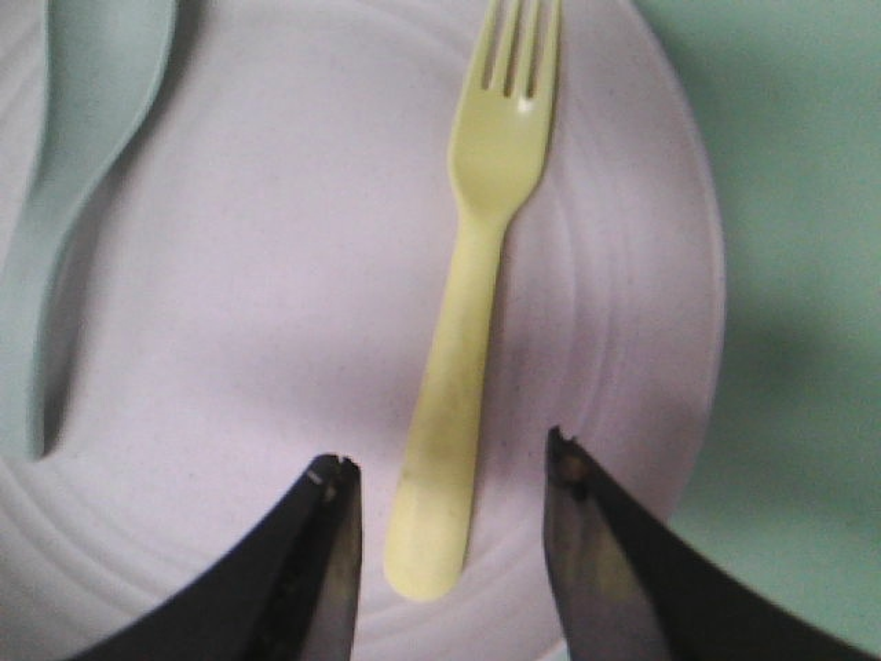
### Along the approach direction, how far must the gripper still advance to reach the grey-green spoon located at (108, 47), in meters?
0.086 meters

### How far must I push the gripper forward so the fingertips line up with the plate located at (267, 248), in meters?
0.084 meters

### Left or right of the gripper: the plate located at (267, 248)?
left

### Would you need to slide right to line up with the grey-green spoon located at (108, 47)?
no

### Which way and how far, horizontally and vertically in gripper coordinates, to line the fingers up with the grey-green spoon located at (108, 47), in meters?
left by 0.086 meters and up by 0.073 meters

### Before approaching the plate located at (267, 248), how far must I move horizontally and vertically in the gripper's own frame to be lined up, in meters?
left by 0.050 meters and up by 0.022 meters

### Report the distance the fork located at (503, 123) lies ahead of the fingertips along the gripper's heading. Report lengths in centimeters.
8.4 centimeters

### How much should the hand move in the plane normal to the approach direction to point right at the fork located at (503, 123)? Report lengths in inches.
right by 0.5 inches and up by 2.2 inches

